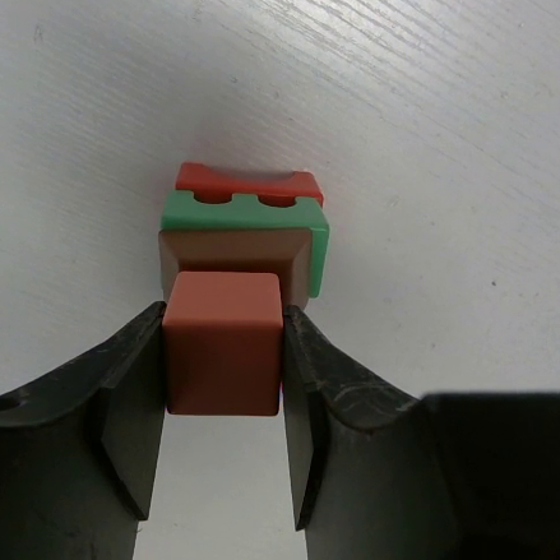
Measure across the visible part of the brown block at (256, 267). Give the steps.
True span: about 4.9 cm
Edges: (161, 267), (309, 267)
Span in the image = 309 - 161 = 148 px
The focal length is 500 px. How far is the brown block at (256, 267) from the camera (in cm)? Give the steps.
Distance from the camera = focal length * true span / span in the image = 500 * 4.9 / 148 = 16.6 cm
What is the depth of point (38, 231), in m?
0.24
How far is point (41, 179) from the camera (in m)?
0.23
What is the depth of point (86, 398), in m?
0.08
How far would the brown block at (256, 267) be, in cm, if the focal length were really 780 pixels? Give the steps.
Distance from the camera = focal length * true span / span in the image = 780 * 4.9 / 148 = 25.8 cm
